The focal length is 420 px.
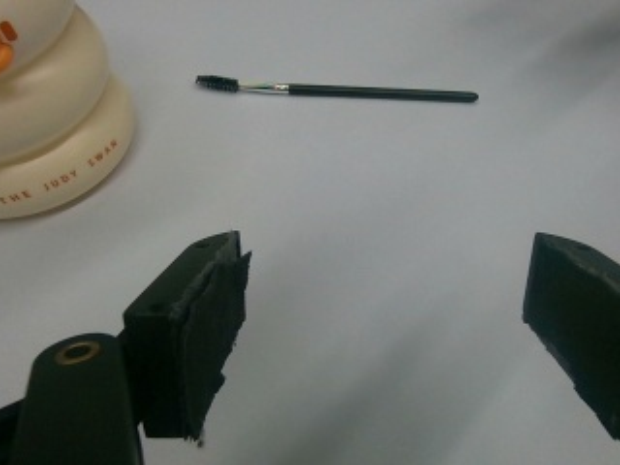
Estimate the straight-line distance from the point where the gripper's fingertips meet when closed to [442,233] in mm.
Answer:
103

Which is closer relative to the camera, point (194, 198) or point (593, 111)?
point (194, 198)

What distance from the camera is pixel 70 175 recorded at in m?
0.20

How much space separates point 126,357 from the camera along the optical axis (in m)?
0.07

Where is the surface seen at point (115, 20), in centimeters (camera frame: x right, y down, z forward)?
(-13.5, -14.9, 30.6)

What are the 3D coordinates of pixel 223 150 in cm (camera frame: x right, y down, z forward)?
(-4.7, -4.5, 23.7)

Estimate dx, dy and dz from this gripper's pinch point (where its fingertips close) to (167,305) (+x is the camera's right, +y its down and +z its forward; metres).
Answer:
(-0.043, 0.004, -0.040)

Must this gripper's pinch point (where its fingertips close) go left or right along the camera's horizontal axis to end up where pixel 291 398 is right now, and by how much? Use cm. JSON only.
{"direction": "left", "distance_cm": 2.7}

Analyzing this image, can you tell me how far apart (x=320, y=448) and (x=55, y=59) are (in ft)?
0.58

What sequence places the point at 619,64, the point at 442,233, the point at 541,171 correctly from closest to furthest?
the point at 442,233 → the point at 541,171 → the point at 619,64

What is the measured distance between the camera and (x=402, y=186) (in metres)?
0.22

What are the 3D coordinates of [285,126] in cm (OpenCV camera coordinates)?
(-1.3, -6.1, 24.6)

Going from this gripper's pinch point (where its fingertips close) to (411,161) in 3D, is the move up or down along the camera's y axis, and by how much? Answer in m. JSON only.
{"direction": "up", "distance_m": 0.047}

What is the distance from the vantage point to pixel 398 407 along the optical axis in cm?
16.1

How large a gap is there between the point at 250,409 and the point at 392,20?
27.9cm

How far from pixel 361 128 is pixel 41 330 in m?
0.18

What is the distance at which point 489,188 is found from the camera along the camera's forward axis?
0.22 m

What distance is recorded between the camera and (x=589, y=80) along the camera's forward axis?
0.27m

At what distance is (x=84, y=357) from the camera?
0.225 feet

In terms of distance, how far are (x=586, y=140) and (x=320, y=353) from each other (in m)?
0.20

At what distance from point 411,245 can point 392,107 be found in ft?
0.33

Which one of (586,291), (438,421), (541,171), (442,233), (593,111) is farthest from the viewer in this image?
(593,111)

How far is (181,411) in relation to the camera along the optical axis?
0.07m

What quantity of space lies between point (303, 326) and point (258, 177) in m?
0.09

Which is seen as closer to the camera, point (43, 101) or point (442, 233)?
point (43, 101)

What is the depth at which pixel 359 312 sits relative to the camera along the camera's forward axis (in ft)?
0.60
